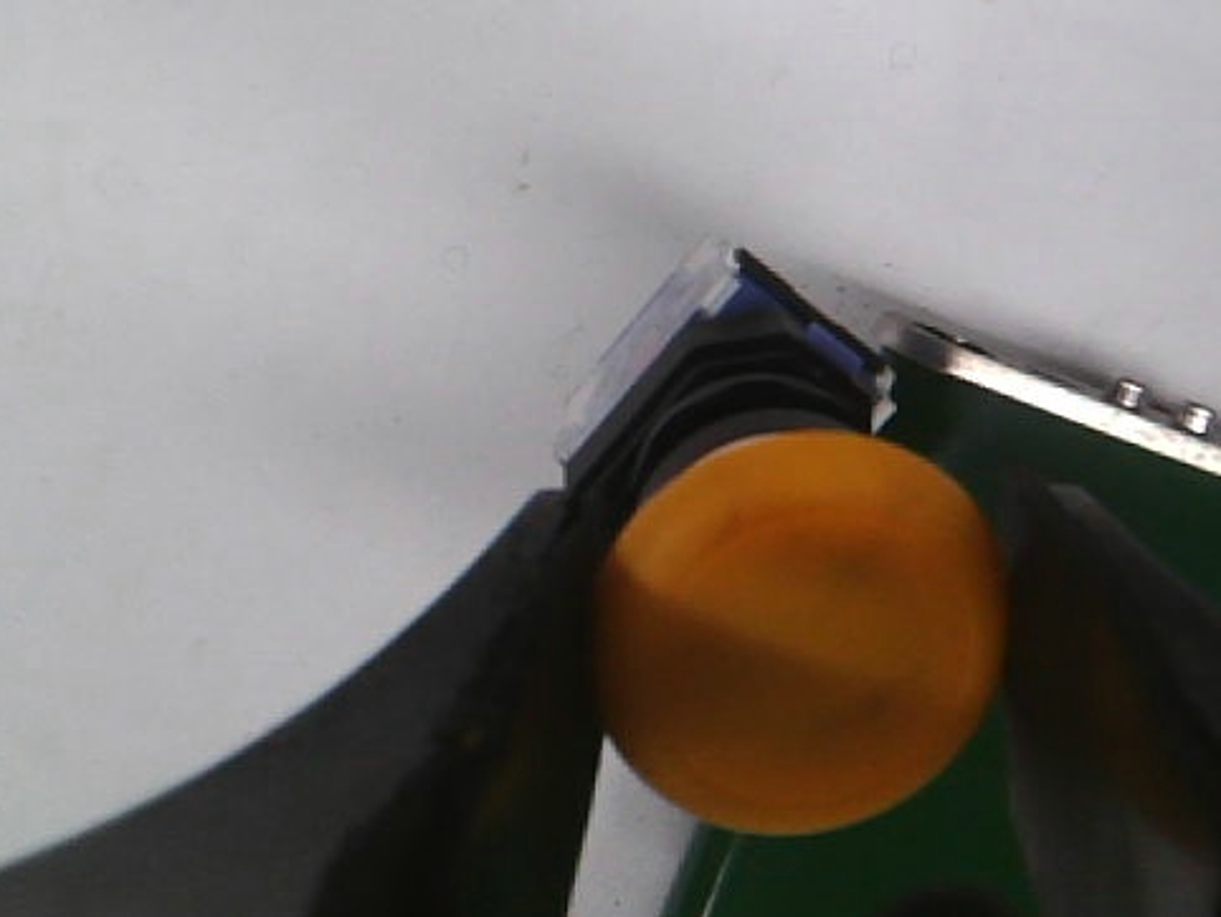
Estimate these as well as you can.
Tell me the width of the yellow button in the real world. Use cm. Leave out the unit.
3.6
